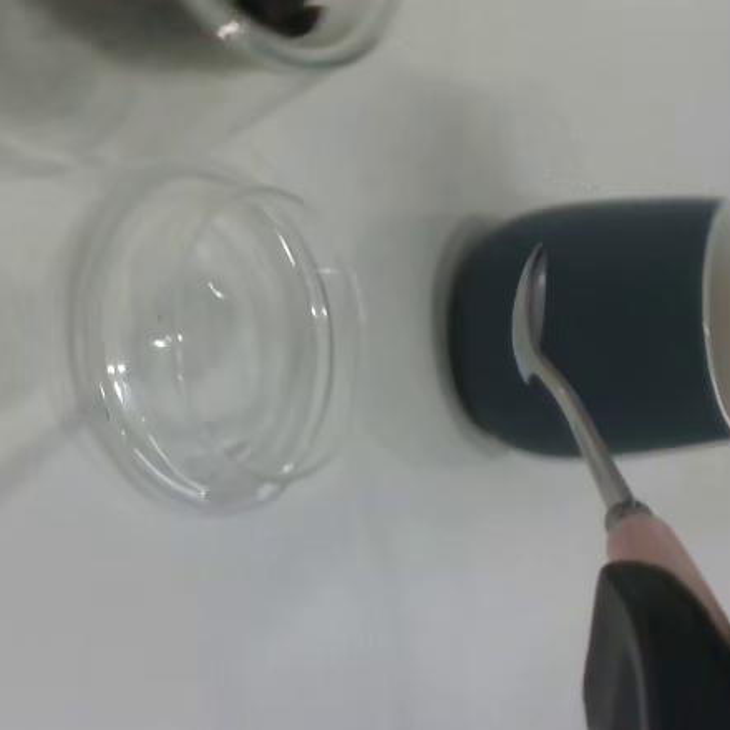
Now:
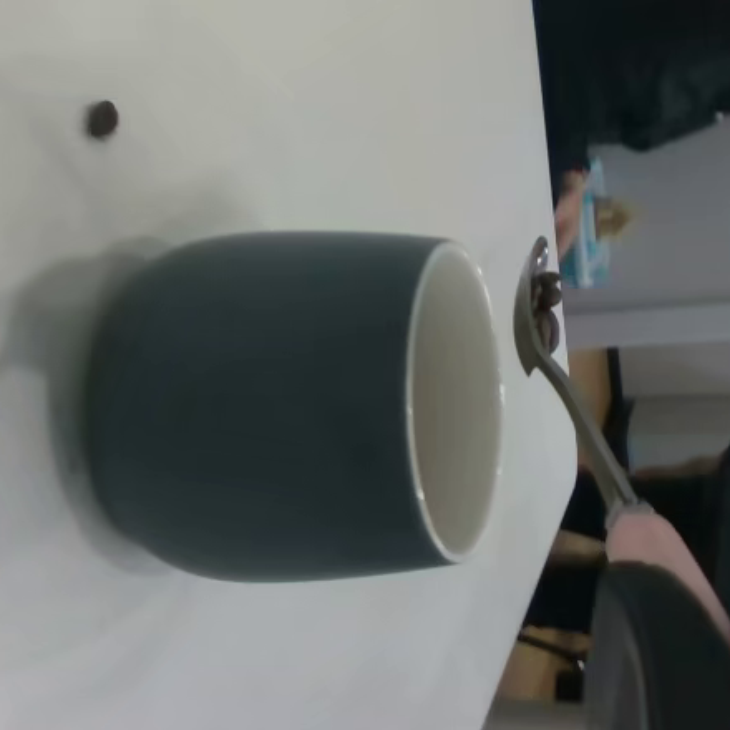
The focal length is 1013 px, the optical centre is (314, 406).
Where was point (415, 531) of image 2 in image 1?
[705, 383]
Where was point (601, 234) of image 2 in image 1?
out of view
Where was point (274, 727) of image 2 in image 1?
[553, 647]
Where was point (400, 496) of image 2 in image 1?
[697, 349]
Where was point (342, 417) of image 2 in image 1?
[657, 289]
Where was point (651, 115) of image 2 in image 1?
out of view
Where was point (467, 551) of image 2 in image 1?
out of view
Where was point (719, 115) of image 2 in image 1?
out of view
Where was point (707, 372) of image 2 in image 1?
out of view
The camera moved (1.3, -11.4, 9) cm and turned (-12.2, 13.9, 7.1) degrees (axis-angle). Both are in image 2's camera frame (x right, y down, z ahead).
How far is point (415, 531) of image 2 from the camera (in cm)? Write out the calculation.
Match in image 1: (705, 383)
Lens distortion: small
Corrected for the turn = (705, 383) rotated by (12.2, -13.9, -7.1) degrees = (431, 138)
Parallax in y = 138 - 531 = -393 px
Pixels from centre = 138 - 406 = -268 px
Depth = (focal length * move down - pixels from centre * move ahead) / parallax = (1013 * (-11.4) - (-268) * 9) / (-393) = (-11548.2 - (-2412)) / (-393) = -9136.2 / (-393) = 23.2 cm
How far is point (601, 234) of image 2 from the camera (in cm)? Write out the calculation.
Match in image 1: out of view, so can't triangulate
Depth by eye ≈ 167.0 cm
